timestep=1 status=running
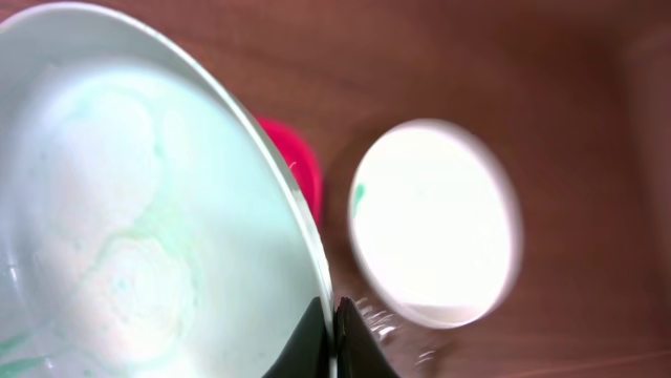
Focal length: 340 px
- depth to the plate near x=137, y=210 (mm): 114
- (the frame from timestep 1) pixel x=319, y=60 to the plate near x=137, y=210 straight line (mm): 258
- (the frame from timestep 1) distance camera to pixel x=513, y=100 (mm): 454
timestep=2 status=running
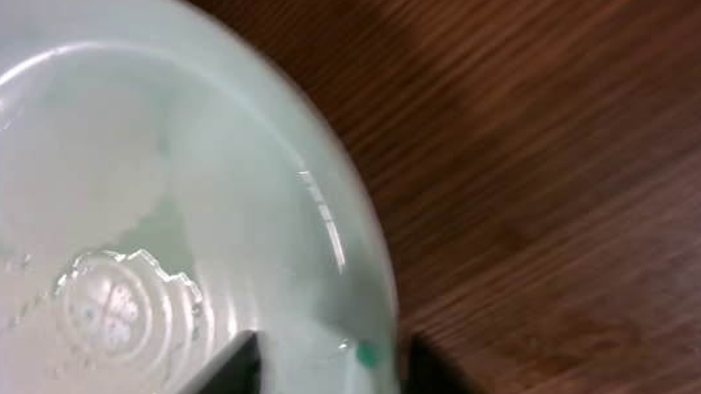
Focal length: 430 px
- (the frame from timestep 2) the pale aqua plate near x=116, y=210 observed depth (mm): 125
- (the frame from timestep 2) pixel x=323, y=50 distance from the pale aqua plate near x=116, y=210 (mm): 78
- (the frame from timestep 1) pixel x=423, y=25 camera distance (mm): 409
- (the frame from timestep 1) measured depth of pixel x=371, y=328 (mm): 287
